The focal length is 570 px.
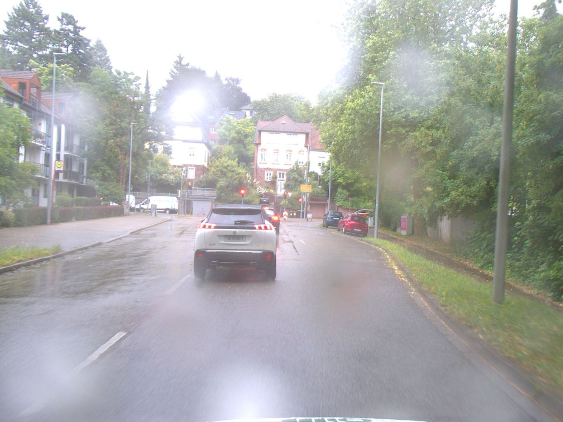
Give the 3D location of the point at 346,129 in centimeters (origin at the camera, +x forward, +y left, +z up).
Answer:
(3757, -435, 515)

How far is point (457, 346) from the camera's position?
21.5 feet

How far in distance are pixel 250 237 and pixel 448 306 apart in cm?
434

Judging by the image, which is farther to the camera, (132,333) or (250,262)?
(250,262)

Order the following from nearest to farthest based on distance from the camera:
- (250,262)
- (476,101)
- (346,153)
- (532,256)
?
1. (250,262)
2. (532,256)
3. (476,101)
4. (346,153)

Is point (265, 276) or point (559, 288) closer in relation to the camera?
point (265, 276)

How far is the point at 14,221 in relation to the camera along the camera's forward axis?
1119 inches

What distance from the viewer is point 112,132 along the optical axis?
56490mm

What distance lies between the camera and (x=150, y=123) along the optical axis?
6039cm

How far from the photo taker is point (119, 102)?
193 feet

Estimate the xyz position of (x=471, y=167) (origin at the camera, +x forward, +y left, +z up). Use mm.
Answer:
(30744, -10394, 2260)

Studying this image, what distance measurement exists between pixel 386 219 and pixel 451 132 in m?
26.3

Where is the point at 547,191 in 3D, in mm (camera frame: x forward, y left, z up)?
(21494, -10197, 725)

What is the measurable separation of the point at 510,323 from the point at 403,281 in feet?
19.4

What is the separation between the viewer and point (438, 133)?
102 ft

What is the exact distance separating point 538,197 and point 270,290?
15020 mm

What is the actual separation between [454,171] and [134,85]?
38184mm

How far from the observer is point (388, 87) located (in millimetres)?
35726

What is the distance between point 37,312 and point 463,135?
3040 cm

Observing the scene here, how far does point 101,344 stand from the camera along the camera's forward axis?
6.27m

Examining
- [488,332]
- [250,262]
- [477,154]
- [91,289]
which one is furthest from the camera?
[477,154]

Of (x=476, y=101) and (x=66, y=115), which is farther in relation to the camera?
(x=66, y=115)

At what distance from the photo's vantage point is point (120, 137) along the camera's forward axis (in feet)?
194
